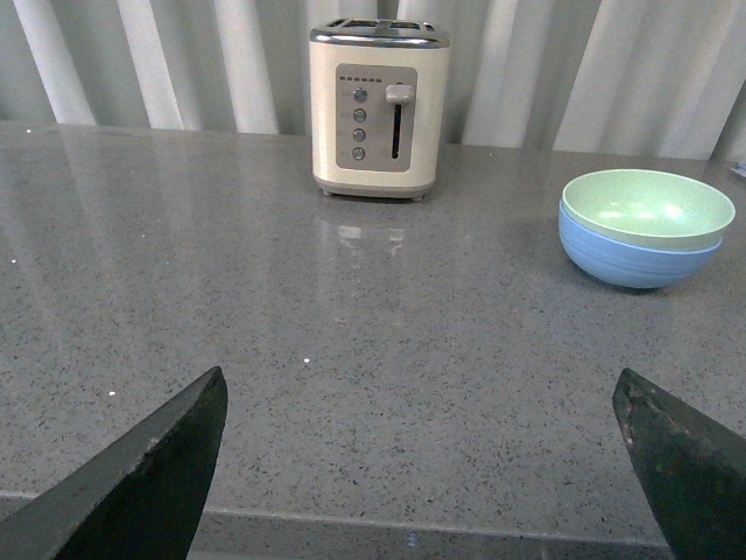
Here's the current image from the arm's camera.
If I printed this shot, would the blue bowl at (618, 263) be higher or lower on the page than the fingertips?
higher
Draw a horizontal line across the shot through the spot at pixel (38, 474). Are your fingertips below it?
no
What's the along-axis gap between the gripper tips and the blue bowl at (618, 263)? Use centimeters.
~26.6 cm
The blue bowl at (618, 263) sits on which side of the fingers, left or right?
right
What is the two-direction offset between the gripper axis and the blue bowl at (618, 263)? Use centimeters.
19.6 cm right; 10.6 cm down
